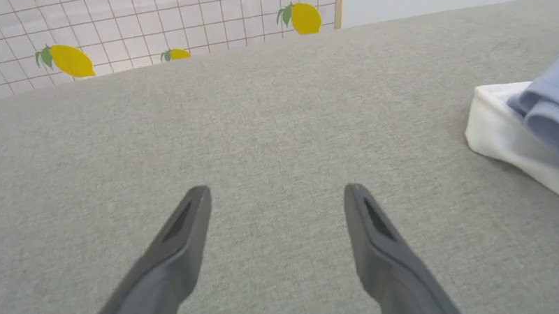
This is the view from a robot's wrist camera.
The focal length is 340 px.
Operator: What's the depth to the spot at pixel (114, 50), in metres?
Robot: 0.814 m
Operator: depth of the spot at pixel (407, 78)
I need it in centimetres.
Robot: 29.2 cm
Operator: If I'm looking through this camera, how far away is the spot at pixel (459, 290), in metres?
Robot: 0.154 m
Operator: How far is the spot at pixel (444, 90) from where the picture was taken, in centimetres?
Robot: 27.4 cm
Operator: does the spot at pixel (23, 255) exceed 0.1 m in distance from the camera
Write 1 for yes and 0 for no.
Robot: 1
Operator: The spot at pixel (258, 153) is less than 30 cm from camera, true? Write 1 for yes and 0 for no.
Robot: 1
